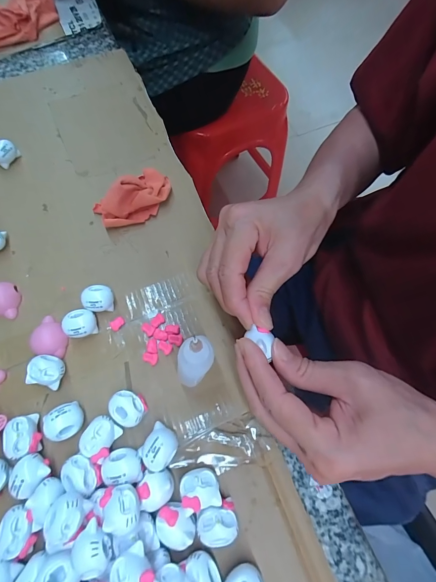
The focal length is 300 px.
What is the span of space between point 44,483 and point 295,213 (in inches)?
9.60

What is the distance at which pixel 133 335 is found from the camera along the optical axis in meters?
0.255

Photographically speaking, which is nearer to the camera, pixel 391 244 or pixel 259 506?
pixel 259 506

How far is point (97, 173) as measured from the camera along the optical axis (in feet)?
0.994

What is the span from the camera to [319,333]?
0.422 m

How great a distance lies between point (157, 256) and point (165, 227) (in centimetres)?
3.0

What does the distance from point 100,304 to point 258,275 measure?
0.128m

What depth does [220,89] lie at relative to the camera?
57.3cm

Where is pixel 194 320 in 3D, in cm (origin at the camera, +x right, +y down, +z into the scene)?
(-2.1, 2.3, 26.3)

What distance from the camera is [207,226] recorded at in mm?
289

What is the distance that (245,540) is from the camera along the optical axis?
0.219 metres

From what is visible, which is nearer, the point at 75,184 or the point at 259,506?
the point at 259,506

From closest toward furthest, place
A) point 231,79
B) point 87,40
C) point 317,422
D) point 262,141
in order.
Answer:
1. point 317,422
2. point 87,40
3. point 231,79
4. point 262,141

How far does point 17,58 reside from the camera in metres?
0.358

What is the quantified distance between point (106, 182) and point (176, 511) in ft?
0.929

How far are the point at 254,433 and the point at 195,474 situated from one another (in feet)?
0.168

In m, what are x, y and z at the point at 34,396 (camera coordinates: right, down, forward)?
(-0.142, 0.080, 0.233)

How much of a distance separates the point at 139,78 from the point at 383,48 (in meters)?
0.261

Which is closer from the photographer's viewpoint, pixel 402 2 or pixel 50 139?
pixel 50 139

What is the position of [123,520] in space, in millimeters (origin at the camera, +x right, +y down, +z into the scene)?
(-54, 128, 181)

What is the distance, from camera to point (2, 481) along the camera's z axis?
20.1 cm

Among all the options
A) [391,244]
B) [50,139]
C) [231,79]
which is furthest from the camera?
[231,79]

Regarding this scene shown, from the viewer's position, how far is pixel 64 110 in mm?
322
